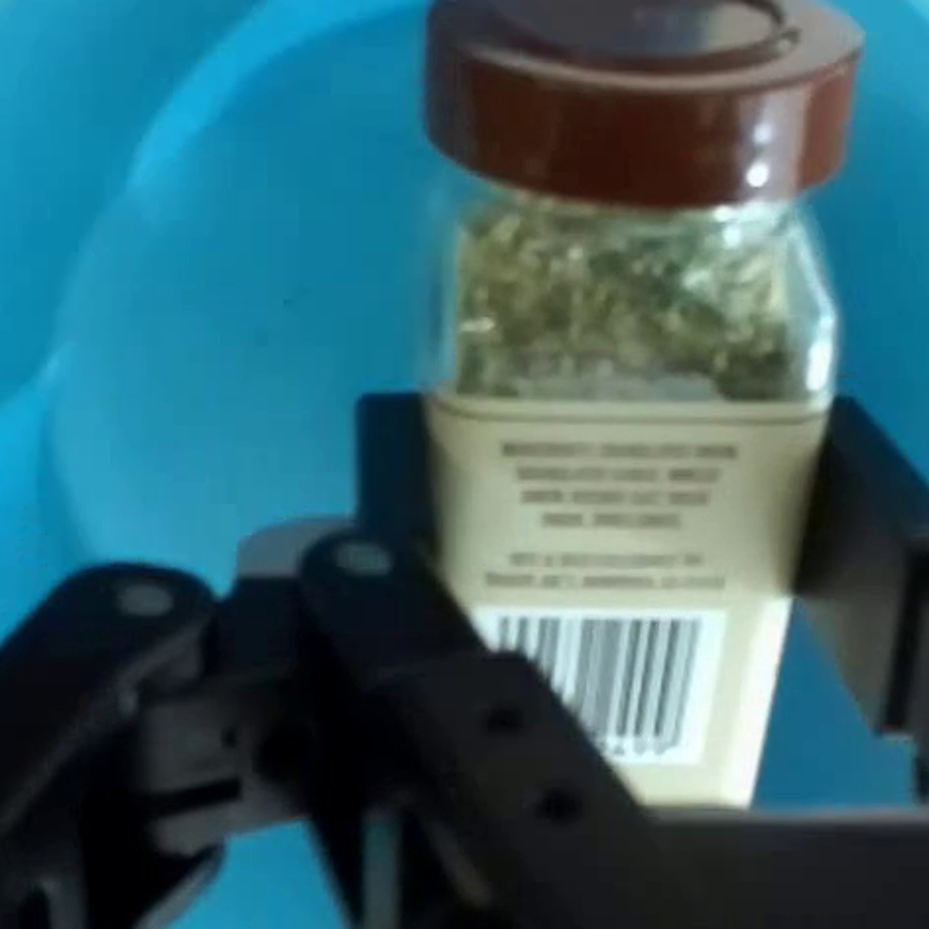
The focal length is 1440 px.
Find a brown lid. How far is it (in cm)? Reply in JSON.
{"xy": [640, 87], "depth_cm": 13.3}
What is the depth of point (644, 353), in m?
0.144
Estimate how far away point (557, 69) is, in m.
0.136
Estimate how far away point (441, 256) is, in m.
0.147
